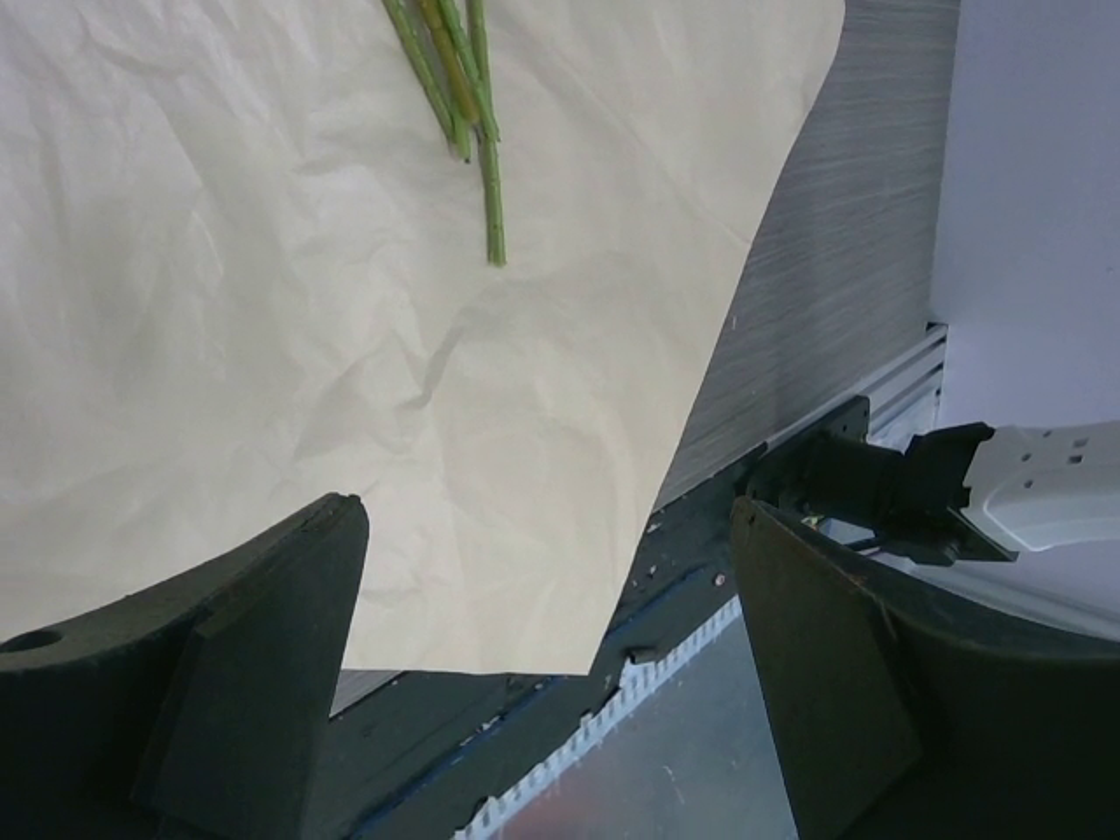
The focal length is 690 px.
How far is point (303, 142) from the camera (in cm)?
22.3
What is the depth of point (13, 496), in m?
0.19
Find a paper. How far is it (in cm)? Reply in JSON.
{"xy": [258, 315], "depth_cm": 22.5}
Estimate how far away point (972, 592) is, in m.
0.76
